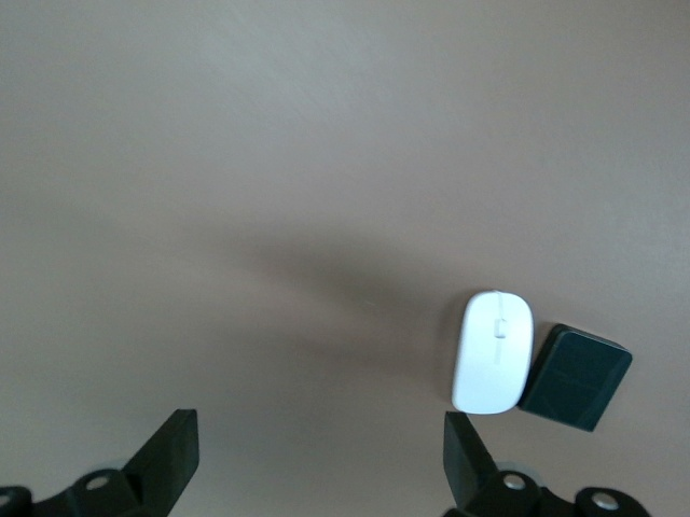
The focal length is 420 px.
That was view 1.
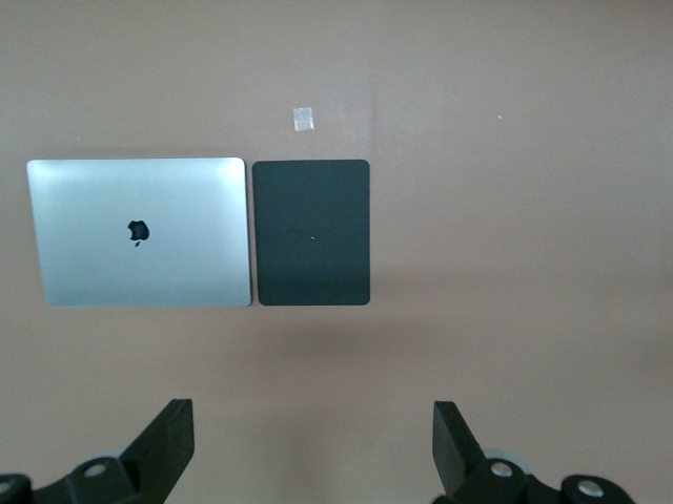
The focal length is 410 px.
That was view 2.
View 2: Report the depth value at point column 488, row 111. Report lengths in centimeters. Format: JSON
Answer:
{"result_cm": 55}
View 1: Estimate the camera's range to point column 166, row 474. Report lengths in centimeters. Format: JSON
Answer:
{"result_cm": 13}
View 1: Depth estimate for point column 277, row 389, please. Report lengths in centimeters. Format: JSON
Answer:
{"result_cm": 37}
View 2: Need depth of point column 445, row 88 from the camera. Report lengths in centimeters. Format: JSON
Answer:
{"result_cm": 54}
